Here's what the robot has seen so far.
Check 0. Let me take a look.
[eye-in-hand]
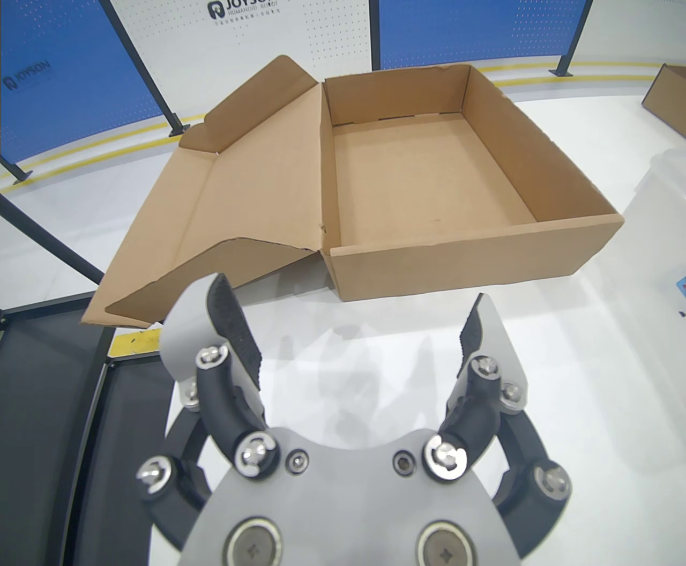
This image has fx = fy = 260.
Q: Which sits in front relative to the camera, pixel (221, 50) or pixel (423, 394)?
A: Pixel (423, 394).
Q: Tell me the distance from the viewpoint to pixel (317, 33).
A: Around 136.4 centimeters.
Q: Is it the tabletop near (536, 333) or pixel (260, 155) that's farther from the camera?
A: Pixel (260, 155).
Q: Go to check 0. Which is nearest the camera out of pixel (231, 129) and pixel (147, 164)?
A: Pixel (231, 129).
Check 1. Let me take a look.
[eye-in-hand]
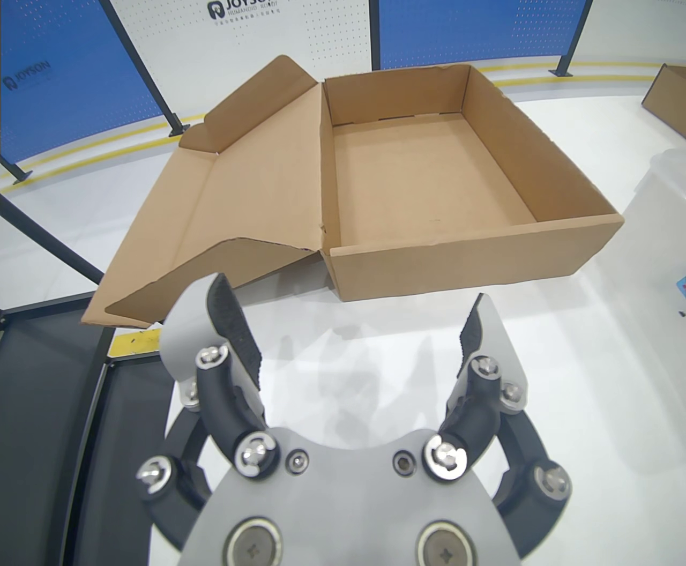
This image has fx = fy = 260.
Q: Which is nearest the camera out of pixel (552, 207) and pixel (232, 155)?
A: Pixel (552, 207).
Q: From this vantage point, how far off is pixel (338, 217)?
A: Around 28.9 centimeters.
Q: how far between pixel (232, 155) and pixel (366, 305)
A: Around 31.4 centimeters.
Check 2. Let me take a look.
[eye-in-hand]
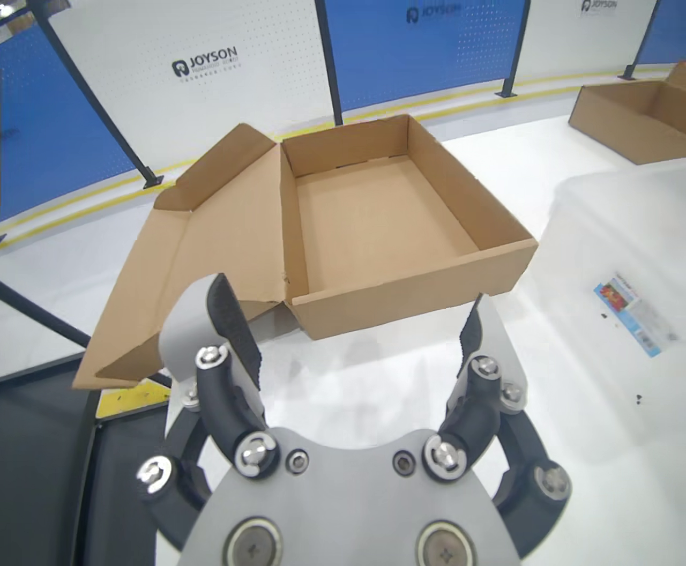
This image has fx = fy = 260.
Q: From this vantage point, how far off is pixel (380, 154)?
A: Around 43.3 centimeters.
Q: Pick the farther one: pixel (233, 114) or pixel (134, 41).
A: Pixel (233, 114).
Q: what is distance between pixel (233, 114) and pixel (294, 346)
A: Around 182.0 centimeters.
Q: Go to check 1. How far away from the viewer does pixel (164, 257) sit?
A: Around 30.4 centimeters.
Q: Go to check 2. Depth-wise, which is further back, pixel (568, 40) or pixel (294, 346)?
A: Pixel (568, 40).
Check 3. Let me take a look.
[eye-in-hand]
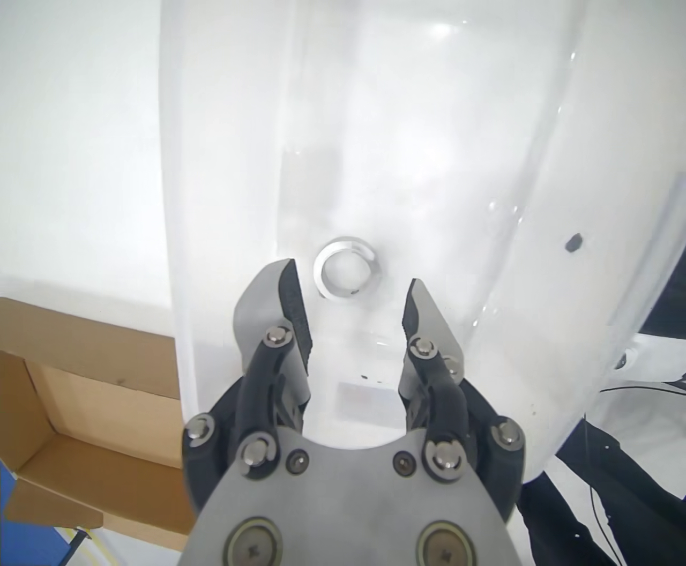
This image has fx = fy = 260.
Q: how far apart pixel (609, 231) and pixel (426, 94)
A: Around 16.8 centimeters.
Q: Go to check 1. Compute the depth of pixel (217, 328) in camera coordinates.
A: Around 8.9 centimeters.
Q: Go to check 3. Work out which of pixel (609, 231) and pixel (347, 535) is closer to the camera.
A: Pixel (347, 535).
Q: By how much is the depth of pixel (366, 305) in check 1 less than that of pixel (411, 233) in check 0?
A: 3.5 centimeters.
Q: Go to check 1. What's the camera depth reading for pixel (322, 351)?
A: Around 21.2 centimeters.
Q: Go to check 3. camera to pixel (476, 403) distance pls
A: Around 7.7 centimeters.
